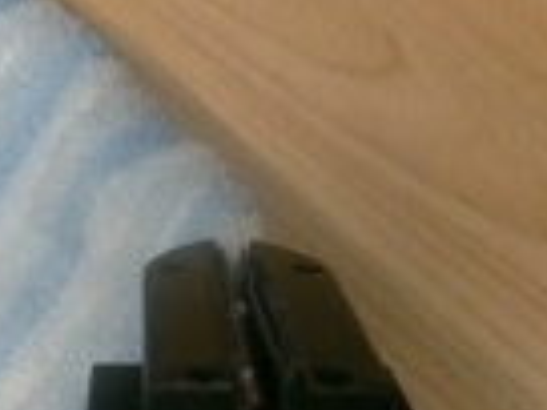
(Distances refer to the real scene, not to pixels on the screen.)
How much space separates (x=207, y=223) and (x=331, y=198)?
35 millimetres

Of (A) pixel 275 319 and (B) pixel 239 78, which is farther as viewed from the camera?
(B) pixel 239 78

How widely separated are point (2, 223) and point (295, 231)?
2.09 inches

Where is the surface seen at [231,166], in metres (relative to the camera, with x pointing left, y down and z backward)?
(0.008, -0.007, -0.166)

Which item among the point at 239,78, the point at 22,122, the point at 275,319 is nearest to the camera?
the point at 275,319

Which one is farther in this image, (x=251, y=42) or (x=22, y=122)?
(x=251, y=42)

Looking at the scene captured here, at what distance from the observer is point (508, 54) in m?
0.176

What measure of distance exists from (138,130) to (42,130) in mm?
18

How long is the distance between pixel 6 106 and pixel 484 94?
0.291 ft

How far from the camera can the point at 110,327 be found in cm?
13.8

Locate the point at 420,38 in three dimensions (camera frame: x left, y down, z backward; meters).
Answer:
(-0.027, -0.031, -0.176)

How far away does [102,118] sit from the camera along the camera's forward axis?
14.8 centimetres

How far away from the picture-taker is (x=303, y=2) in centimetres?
17.7

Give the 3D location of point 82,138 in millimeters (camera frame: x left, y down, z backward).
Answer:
(33, -11, -148)

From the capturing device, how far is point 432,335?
159 mm

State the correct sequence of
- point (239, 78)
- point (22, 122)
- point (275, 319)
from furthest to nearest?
point (239, 78) > point (22, 122) > point (275, 319)

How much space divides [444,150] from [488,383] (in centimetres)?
4.3

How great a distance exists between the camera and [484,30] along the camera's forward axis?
177mm

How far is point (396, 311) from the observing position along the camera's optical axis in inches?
6.29

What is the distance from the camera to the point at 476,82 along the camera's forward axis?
6.85 inches

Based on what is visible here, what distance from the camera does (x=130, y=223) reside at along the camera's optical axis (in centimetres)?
14.2

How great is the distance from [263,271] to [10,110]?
7.2cm
